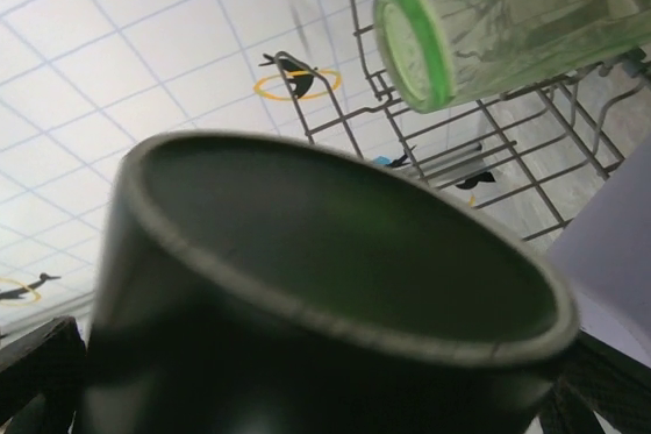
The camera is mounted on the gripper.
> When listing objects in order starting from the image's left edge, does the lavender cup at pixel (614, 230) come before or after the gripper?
after
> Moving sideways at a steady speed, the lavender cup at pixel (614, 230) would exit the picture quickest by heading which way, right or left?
right
